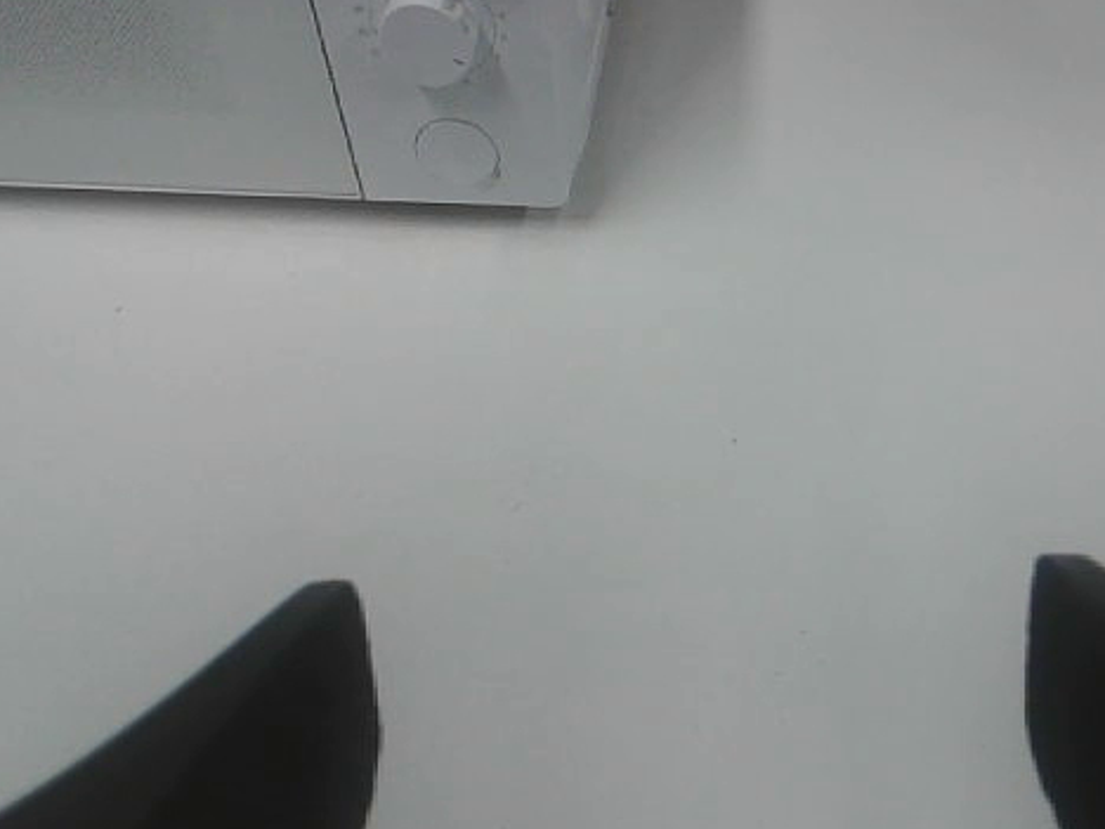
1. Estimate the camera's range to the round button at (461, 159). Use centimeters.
50.6 centimeters.
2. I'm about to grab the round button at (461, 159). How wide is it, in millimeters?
35 millimeters.
